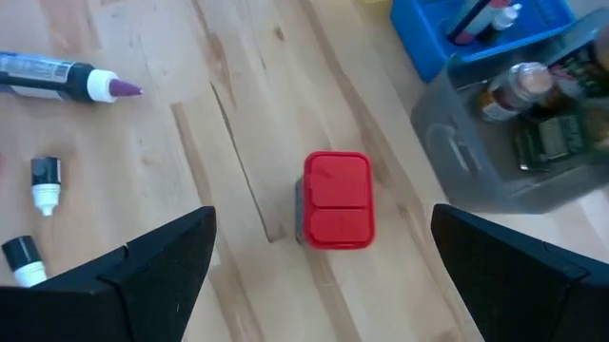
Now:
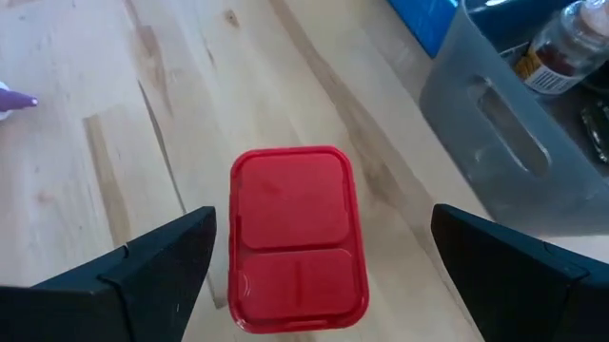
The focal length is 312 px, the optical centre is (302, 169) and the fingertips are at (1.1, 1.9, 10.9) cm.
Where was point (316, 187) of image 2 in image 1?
[352, 177]
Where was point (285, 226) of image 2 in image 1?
[335, 196]
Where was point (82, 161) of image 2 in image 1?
[172, 137]
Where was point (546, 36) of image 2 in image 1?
[499, 83]
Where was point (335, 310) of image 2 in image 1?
[359, 239]
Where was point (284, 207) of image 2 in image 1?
[334, 186]
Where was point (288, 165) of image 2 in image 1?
[339, 163]
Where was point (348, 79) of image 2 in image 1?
[363, 92]
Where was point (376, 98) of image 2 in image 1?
[381, 109]
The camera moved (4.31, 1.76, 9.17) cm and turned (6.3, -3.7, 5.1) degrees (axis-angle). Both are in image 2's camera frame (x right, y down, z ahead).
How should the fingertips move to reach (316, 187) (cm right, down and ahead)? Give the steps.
In image 1: (352, 177)
Lens distortion: small
Without the rotation = (352, 177) rotated by (-6.3, 3.7, -5.1) degrees = (375, 206)
Disparity in x = 375 - 316 = 59 px
Pixels from centre = 375 - 302 = 73 px
Depth = (focal length * move right - pixels from centre * move ahead) / disparity = (312 * 4.31 - 73 * 9.17) / 59 = (1344.72 - 669.41) / 59 = 675.31 / 59 = 11.4 cm
Right of the camera = (x - centre x) * depth / focal length = (316 - 302) * 11.4 / 312 = 0.5 cm
Down from the camera = (y - centre y) * depth / focal length = (187 - 169) * 11.4 / 312 = 0.7 cm
Offset = (right, down, depth) - fingertips = (0.5, 0.7, 11.4) - (1.1, 1.9, 10.9) = (-0.6, -1.2, 0.5) cm
Between the fingers? maybe
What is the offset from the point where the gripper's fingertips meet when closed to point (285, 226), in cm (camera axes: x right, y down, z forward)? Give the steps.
In image 1: (335, 196)
Lens distortion: small
Without the rotation = (335, 196) rotated by (-6.3, 3.7, -5.1) degrees = (360, 227)
Disparity in x = 360 - 285 = 75 px
Pixels from centre = 360 - 302 = 58 px
Depth = (focal length * move right - pixels from centre * move ahead) / disparity = (312 * 4.31 - 58 * 9.17) / 75 = (1344.72 - 531.86) / 75 = 812.86 / 75 = 10.8 cm
Right of the camera = (x - centre x) * depth / focal length = (285 - 302) * 10.8 / 312 = -0.6 cm
Down from the camera = (y - centre y) * depth / focal length = (226 - 169) * 10.8 / 312 = 2.0 cm
Offset = (right, down, depth) - fingertips = (-0.6, 2.0, 10.8) - (1.1, 1.9, 10.9) = (-1.7, 0.1, -0.1) cm
Between the fingers? yes
